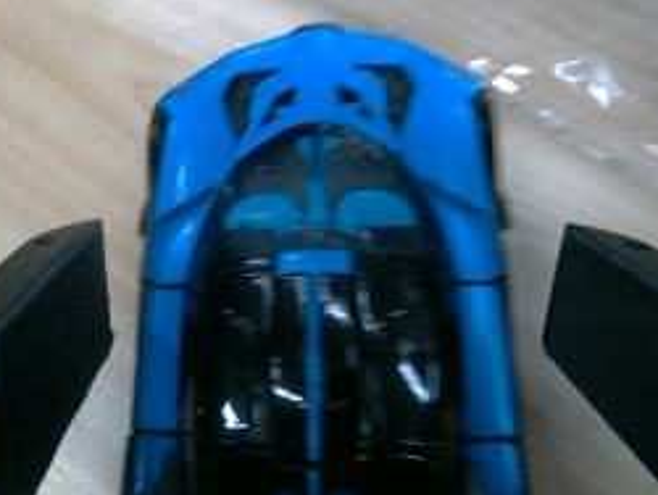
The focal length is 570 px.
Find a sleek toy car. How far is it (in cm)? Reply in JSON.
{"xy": [327, 419], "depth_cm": 8.3}
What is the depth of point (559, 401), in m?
0.109
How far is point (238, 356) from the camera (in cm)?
9.0
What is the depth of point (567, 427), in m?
0.107
